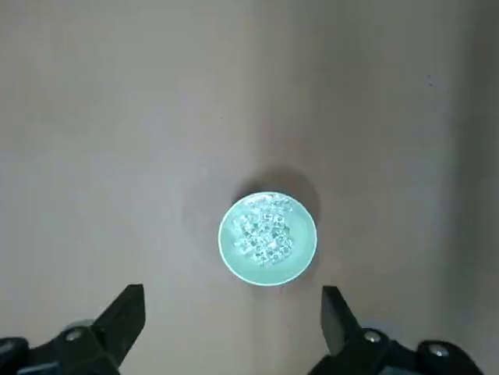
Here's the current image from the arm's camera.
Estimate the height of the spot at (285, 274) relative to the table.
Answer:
Approximately 0.035 metres.
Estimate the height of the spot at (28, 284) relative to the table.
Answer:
Approximately 0.000 metres.
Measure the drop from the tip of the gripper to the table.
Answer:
Approximately 0.296 metres.
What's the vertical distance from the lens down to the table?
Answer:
Approximately 0.442 metres.
